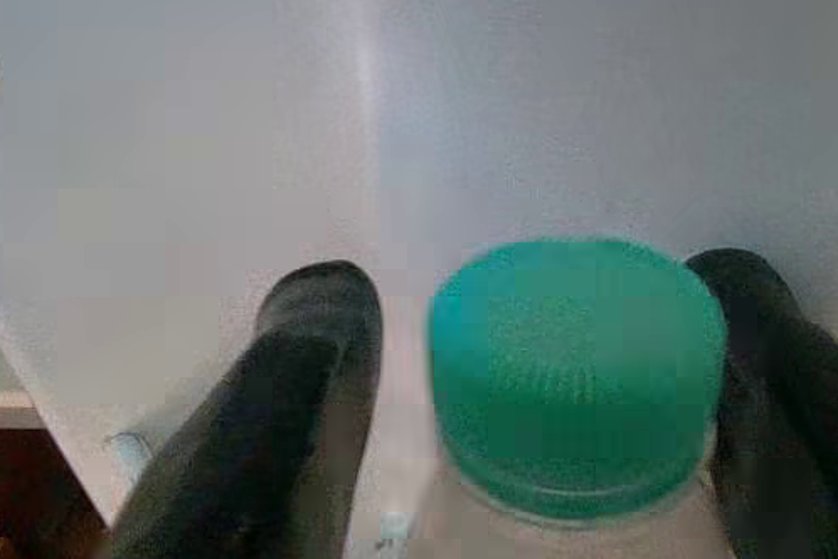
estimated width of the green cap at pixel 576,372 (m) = 0.032
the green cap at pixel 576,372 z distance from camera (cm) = 6.7
